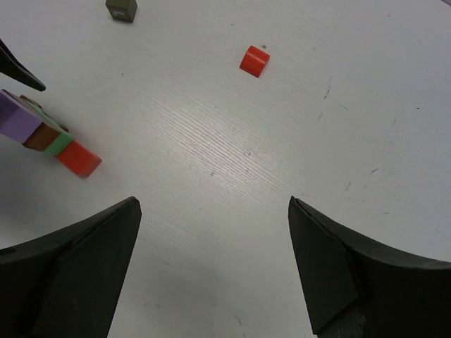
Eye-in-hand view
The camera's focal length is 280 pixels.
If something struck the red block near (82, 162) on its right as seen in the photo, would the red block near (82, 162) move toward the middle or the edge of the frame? the edge
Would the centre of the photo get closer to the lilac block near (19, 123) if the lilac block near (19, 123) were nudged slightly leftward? no
